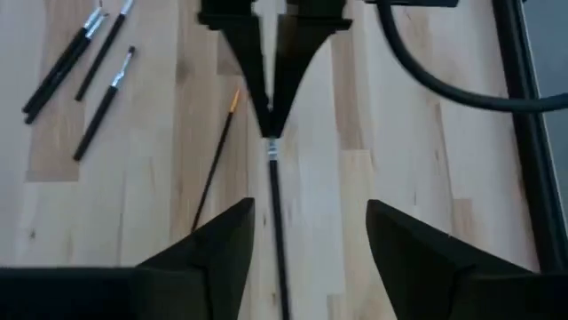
In the image, the sideways direction away from the silver ferrule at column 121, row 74 for the gripper is right.
The thin dark paintbrush at column 113, row 89 is offset from the silver ferrule at column 121, row 74, in the camera's directions, by 0.5 cm to the left, 1.7 cm down and 0.6 cm back.
